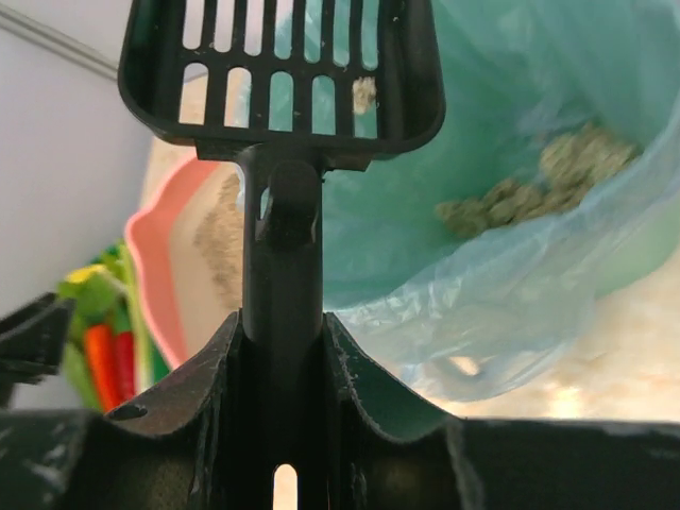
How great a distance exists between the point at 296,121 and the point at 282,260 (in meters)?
0.058

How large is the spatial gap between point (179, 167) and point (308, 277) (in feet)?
1.598

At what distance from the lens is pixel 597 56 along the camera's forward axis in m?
0.280

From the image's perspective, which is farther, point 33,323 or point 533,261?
point 33,323

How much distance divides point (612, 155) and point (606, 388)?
182mm

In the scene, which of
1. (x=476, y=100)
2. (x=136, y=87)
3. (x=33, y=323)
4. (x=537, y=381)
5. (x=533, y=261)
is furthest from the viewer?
(x=33, y=323)

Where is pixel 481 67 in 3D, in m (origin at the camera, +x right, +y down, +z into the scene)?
(0.104, -0.139, 0.351)

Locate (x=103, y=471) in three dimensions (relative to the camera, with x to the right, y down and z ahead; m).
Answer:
(-0.020, 0.018, 0.037)

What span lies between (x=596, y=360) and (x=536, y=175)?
0.531ft

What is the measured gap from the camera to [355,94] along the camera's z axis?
169 mm

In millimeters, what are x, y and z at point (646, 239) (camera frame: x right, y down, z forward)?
(223, -11, 354)

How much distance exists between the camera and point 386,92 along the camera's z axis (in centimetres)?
16.7

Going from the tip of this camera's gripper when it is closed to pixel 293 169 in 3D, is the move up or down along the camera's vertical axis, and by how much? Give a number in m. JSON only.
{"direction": "up", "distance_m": 0.043}

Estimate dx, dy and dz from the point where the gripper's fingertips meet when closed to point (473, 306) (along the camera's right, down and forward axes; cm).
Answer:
(7.4, 0.1, 5.4)

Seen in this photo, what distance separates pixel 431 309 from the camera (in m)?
0.202

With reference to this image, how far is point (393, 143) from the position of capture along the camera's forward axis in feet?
0.463

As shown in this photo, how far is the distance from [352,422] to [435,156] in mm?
362

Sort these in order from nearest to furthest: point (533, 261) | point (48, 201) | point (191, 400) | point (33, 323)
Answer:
point (191, 400)
point (533, 261)
point (33, 323)
point (48, 201)

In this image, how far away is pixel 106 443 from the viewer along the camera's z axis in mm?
37

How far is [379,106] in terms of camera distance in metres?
0.167

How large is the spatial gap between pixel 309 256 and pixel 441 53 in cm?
26.2

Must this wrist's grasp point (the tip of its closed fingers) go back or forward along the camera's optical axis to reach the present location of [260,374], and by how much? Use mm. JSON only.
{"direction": "back", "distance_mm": 33}

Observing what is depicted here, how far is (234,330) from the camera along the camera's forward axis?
12.2 cm

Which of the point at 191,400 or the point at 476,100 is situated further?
the point at 476,100

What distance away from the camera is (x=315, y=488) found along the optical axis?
0.109m

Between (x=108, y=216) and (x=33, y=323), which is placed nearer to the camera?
(x=33, y=323)

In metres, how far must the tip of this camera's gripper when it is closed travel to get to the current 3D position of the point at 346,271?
0.131
